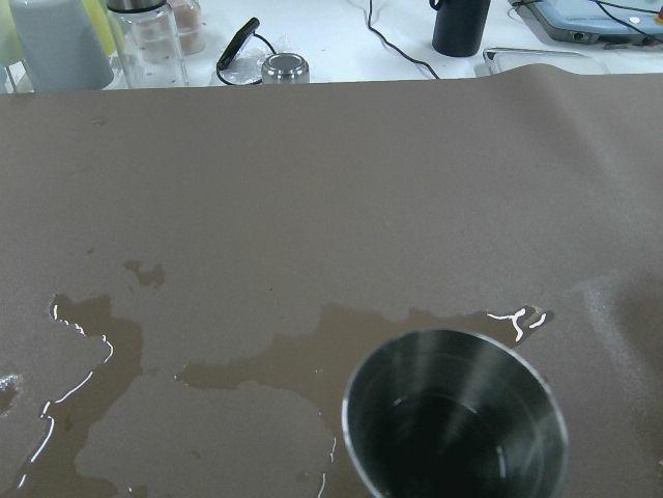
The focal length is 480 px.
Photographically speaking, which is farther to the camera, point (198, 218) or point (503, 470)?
point (198, 218)

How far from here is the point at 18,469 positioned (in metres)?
0.204

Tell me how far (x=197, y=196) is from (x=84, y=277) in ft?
0.290

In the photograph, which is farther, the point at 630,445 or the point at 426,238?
the point at 426,238

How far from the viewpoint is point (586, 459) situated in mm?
211

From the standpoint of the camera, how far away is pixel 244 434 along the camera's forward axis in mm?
216

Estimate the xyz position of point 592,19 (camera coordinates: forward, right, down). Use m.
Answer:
(0.736, 0.399, -0.357)

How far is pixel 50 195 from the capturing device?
325 mm

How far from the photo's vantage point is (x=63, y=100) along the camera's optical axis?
1.331 ft

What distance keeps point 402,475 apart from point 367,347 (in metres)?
0.109

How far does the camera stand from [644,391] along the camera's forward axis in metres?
0.234

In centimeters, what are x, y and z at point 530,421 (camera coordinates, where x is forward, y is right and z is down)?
(11.1, 4.6, 3.9)

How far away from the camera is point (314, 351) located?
24.6 centimetres

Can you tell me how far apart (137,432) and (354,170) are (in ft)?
0.717

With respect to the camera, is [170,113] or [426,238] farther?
[170,113]

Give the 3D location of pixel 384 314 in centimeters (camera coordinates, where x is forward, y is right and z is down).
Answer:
(26.3, 2.9, 3.4)

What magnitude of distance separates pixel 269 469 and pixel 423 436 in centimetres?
9.8

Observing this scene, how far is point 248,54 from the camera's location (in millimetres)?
682

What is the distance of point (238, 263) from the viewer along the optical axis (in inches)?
11.26

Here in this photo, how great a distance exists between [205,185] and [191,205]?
0.89 inches

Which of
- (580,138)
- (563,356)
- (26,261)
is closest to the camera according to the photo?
(563,356)

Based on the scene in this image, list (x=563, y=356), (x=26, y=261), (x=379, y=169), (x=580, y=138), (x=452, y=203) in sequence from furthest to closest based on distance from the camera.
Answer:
(x=580, y=138), (x=379, y=169), (x=452, y=203), (x=26, y=261), (x=563, y=356)

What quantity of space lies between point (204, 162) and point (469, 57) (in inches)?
20.08
